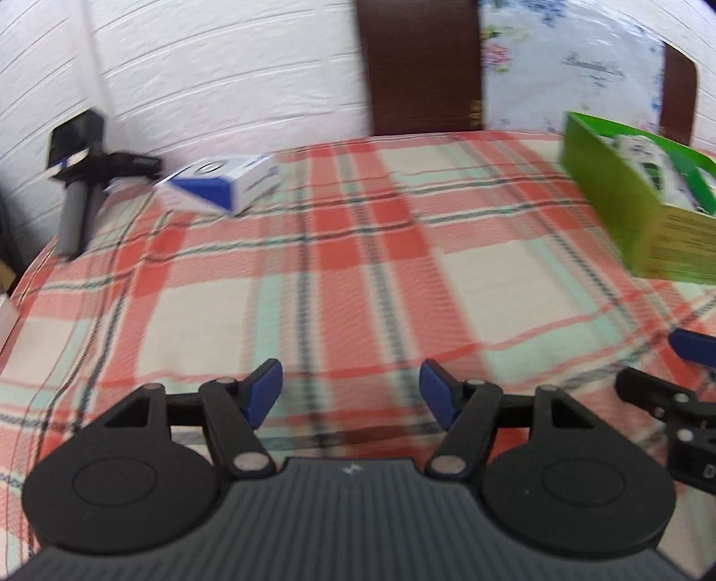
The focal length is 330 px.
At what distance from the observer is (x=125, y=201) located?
1.189 feet

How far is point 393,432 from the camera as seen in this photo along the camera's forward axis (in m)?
0.139

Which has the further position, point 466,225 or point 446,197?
point 446,197

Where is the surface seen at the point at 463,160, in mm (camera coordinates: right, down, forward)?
(126, -142, 333)

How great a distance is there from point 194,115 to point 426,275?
0.394 meters

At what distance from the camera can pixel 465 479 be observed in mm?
57

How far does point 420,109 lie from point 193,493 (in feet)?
1.562

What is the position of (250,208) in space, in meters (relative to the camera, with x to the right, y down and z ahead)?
(-0.090, -0.075, 0.294)

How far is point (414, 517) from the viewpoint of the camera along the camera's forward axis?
0.047 meters

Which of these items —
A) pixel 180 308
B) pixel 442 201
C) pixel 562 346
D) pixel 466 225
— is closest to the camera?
pixel 562 346

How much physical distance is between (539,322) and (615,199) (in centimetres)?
15.4

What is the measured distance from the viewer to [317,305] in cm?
20.1

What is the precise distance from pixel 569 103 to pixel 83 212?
0.715m

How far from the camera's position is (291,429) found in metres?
0.145

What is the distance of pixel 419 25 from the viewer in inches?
12.76

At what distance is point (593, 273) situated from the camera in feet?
0.626

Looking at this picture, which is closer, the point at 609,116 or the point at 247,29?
the point at 247,29

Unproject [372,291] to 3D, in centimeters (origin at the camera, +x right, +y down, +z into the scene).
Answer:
(1.5, 0.1, 20.5)

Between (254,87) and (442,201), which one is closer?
(442,201)

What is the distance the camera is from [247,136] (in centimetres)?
42.2

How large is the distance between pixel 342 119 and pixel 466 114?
0.585 feet

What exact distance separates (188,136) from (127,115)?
0.108 meters

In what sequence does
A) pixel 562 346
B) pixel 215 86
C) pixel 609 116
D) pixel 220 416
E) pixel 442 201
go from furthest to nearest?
pixel 609 116 > pixel 215 86 > pixel 442 201 > pixel 562 346 > pixel 220 416
